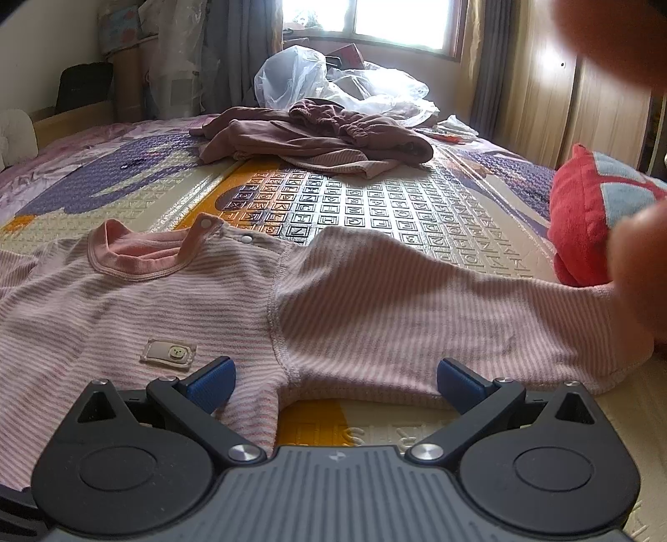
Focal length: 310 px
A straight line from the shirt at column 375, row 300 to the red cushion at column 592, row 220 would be 7.0 inches long.
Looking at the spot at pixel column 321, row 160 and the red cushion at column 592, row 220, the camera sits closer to the red cushion at column 592, row 220.
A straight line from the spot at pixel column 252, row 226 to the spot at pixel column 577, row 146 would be 14.4 inches long.
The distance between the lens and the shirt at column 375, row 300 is 7.6 inches.
